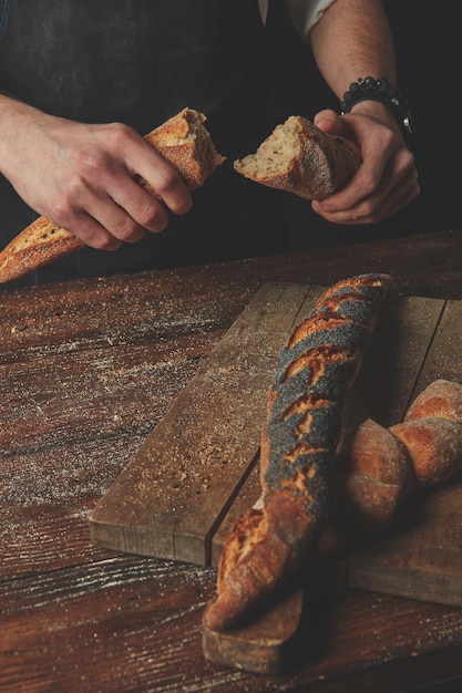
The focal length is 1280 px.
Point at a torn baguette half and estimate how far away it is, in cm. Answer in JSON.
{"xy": [301, 161], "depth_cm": 131.3}
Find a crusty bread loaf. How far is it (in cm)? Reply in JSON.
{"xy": [297, 447], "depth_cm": 101.5}
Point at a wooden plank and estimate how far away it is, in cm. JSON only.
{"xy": [201, 441], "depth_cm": 114.0}
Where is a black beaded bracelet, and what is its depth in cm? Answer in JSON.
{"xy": [381, 96], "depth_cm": 154.5}
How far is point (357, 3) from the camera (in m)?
1.656
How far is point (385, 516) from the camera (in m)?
1.010
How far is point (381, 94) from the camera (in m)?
1.546
